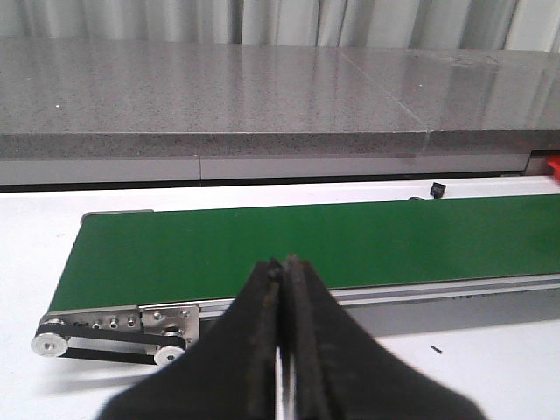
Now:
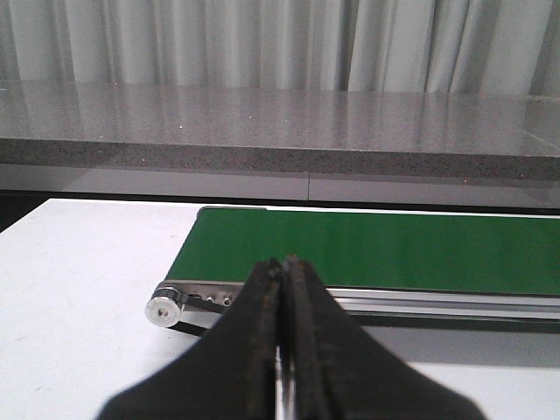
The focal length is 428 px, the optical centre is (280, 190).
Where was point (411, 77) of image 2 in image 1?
[303, 31]
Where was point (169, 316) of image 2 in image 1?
[56, 348]
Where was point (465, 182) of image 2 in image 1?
[342, 156]
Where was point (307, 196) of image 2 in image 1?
[198, 176]
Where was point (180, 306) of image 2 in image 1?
[67, 339]
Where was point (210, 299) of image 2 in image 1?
[96, 325]
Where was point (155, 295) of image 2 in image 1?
[39, 330]
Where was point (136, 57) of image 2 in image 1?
[0, 5]
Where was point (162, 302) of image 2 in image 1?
[48, 337]
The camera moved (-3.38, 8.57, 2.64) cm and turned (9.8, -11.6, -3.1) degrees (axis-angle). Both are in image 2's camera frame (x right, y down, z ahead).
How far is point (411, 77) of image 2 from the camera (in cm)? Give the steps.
Match in image 1: (303, 31)
Lens distortion: small
With the camera's turn undone = (303, 31) rotated by (-9.8, 11.6, 3.1) degrees = (396, 110)
Parallax in y = 110 - 77 = 33 px
Pixels from centre = 110 - 190 = -80 px
Depth = (focal length × move down - pixels from centre × move ahead) / parallax = (428 × 8.57 - (-80) × 2.64) / 33 = (3667.96 - (-211.2)) / 33 = 3879.16 / 33 = 117.6 cm
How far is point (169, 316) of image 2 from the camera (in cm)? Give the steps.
Match in image 1: (56, 348)
Lens distortion: small
With the camera's turn undone = (56, 348) rotated by (-9.8, 11.6, 3.1) degrees = (135, 409)
Parallax in y = 409 - 316 = 93 px
Pixels from centre = 409 - 190 = 219 px
Depth = (focal length × move down - pixels from centre × move ahead) / parallax = (428 × 8.57 - 219 × 2.64) / 93 = (3667.96 - 578.16) / 93 = 3089.8 / 93 = 33.2 cm
